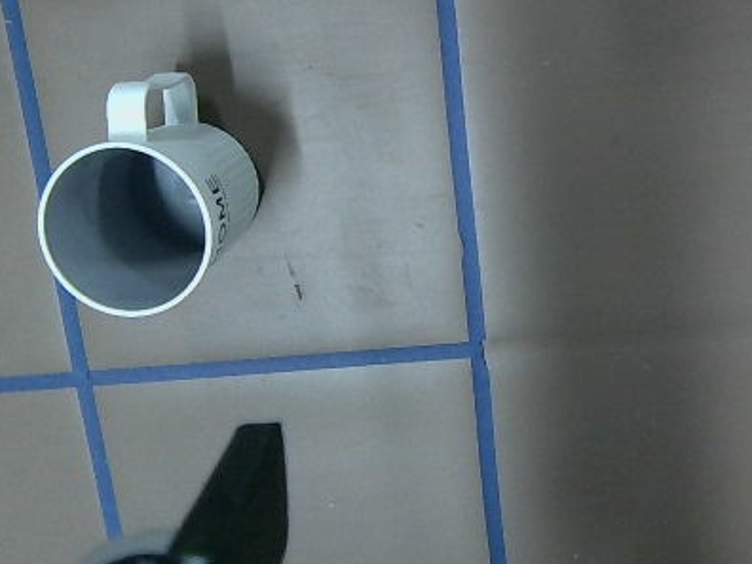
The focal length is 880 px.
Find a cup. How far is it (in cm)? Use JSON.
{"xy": [147, 206], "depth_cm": 43.5}
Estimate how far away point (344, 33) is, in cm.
41.1
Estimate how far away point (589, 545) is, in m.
0.47
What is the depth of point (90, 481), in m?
0.49
